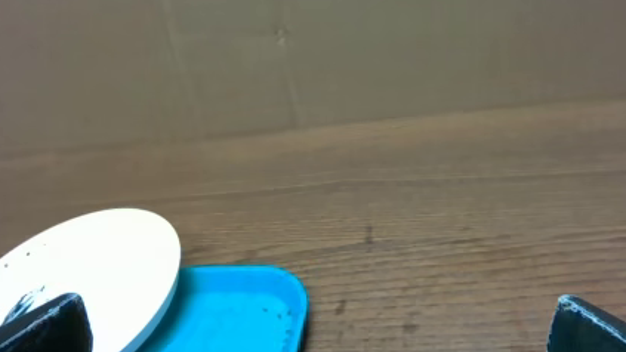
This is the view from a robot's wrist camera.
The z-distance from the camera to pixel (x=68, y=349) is 9.0 cm.
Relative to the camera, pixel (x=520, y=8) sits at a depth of 52.5 cm.
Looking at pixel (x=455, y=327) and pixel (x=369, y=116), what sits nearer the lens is pixel (x=455, y=327).
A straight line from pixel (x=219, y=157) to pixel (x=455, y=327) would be 38.4 cm long.
